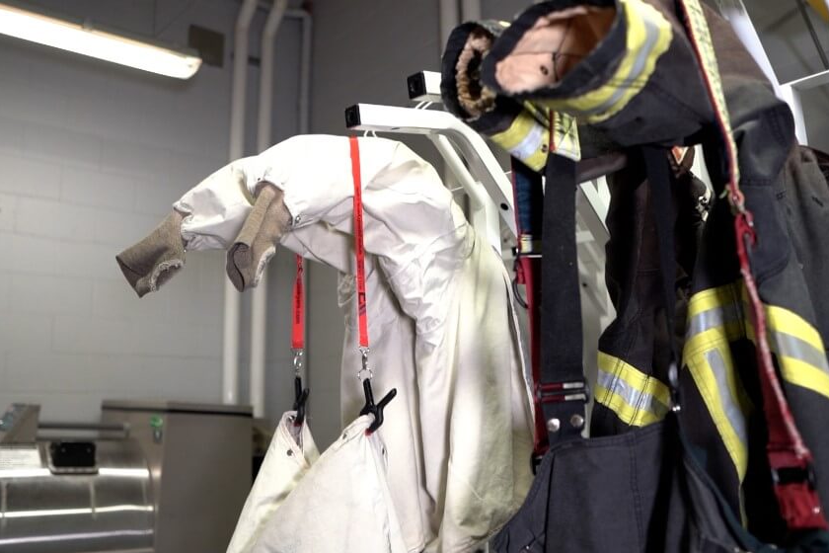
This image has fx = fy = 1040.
The red hanging strap at pixel <358, 248> — depth?
The camera is 1.90 m from the red hanging strap at pixel <358, 248>.
Quick one: depth of point <610, 69>?
Somewhere near 1.24 m.
Do you think the black fabric strip at pixel <562, 302> or the white metal rack frame at pixel <490, 178> is closer to the camera?
The black fabric strip is nearer the lens.
distance camera the suspender strap at pixel <532, 273>
It's 1.58 m away.
